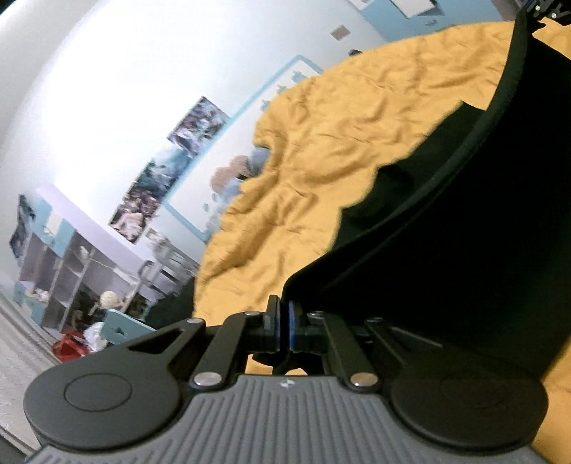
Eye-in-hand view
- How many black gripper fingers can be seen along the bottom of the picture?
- There are two black gripper fingers along the bottom.
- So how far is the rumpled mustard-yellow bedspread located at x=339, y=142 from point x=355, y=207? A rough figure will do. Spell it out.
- thirty centimetres
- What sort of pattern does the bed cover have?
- Scattered grey motifs
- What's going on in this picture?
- A gripper's black fingers are holding dark fabric over a bed with a patterned yellow cover, in a tilted view of a bedroom with cluttered shelves in the background.
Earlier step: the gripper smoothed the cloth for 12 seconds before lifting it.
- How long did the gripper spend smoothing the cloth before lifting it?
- It spent 12 seconds smoothing the cloth.
